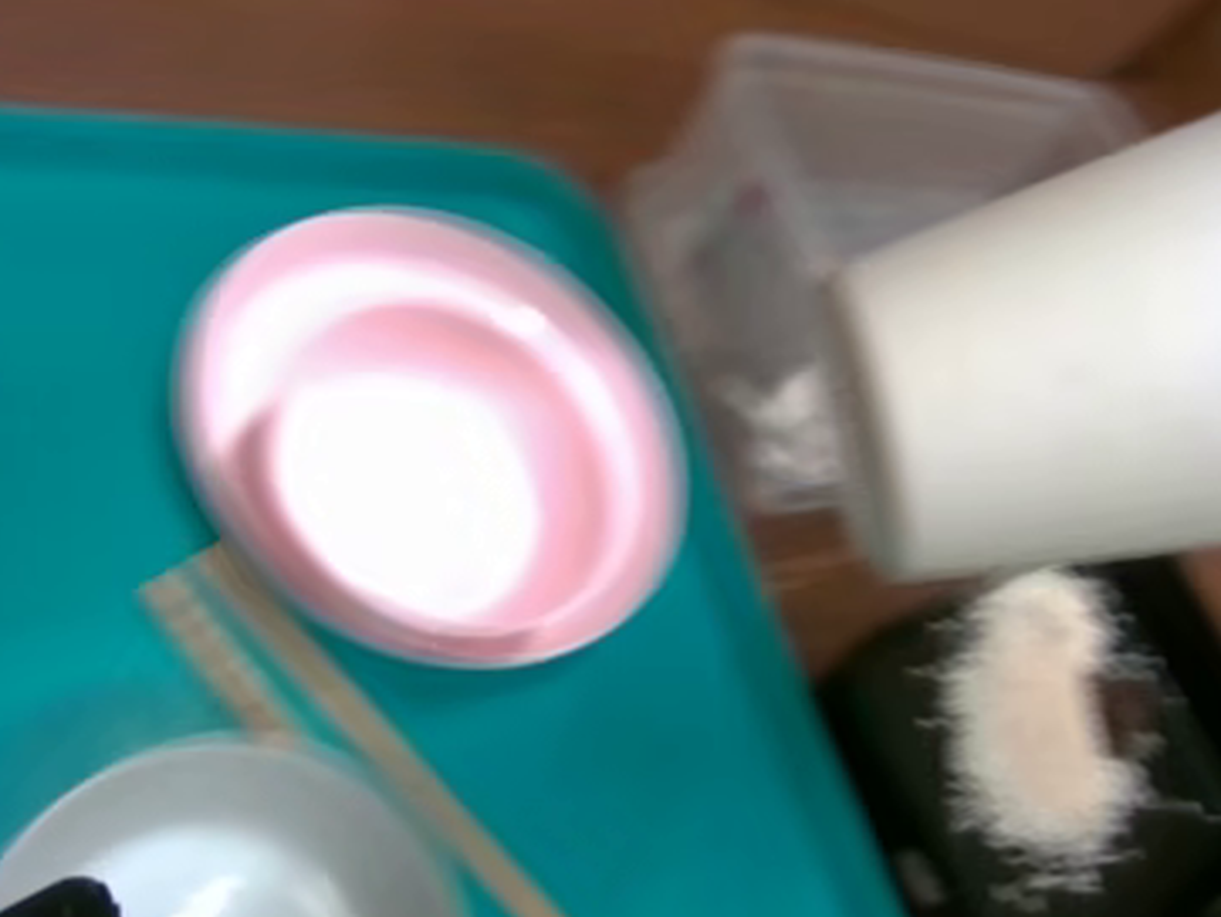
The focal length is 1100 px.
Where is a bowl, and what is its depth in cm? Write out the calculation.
Pixel: (431, 444)
Edges: (193, 319), (671, 558)
Size in the image = sqrt((671 - 193)^2 + (558 - 319)^2) = 534 px
True size ≈ 18.8 cm
Distance from the camera = focal length * true size / size in the image = 1100 * 18.8 / 534 = 38.7 cm
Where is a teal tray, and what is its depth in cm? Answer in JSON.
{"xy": [1, 238], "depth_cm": 35.6}
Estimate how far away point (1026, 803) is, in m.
0.499
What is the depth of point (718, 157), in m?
0.464
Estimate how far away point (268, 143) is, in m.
0.415
